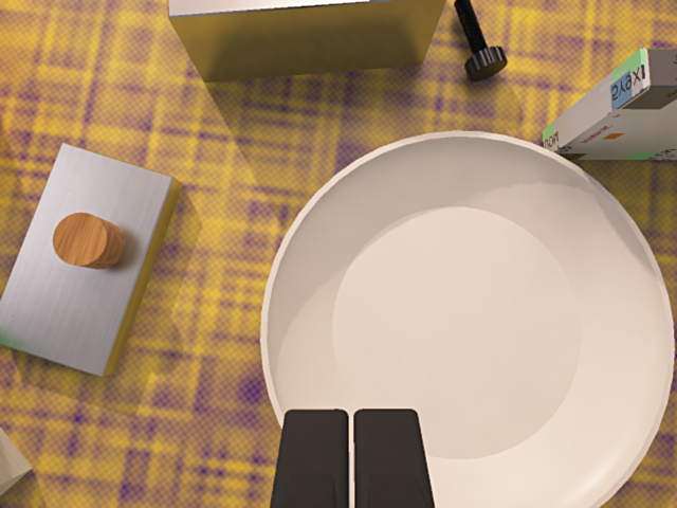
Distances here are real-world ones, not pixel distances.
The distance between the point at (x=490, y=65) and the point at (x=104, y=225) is 6 in.
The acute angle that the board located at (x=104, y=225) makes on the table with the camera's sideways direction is 73 deg.
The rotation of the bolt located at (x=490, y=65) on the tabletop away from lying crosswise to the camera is 72 deg.
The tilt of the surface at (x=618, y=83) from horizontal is 90 deg.
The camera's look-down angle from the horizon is 83 deg.
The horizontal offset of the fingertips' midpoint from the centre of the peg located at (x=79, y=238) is 4 in.
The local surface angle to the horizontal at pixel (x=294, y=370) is 33 deg.
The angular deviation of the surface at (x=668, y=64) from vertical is 90 deg.
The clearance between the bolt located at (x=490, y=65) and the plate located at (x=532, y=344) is 1 in.
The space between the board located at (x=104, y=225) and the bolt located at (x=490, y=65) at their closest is 4 in.
